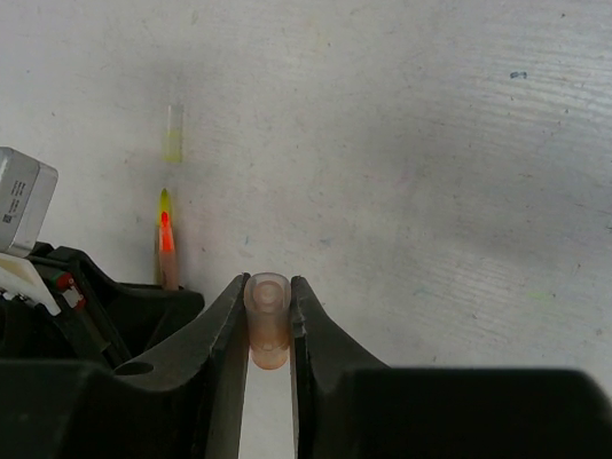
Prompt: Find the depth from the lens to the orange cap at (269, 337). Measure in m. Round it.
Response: Approximately 0.12 m.

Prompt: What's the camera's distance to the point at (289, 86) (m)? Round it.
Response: Approximately 0.26 m.

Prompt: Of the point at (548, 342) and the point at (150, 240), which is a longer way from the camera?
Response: The point at (150, 240).

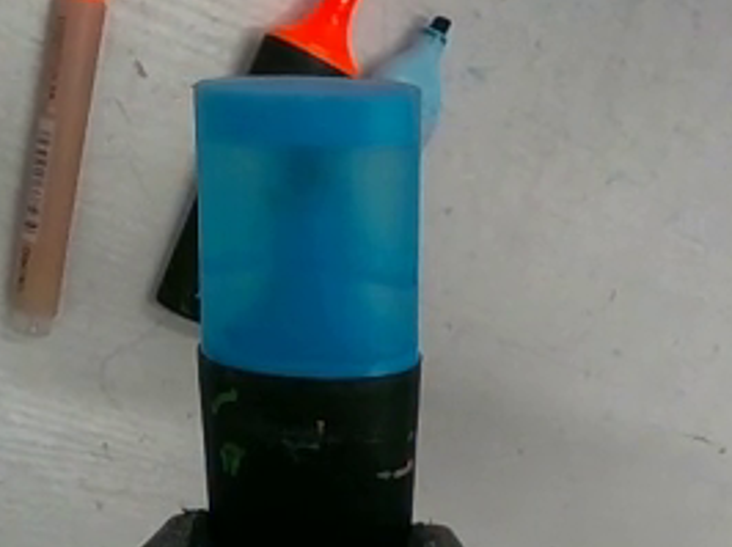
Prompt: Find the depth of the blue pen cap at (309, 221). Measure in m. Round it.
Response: Approximately 0.12 m.

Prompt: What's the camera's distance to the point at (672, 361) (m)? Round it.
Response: Approximately 0.37 m.

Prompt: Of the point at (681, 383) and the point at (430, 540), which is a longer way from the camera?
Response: The point at (681, 383).

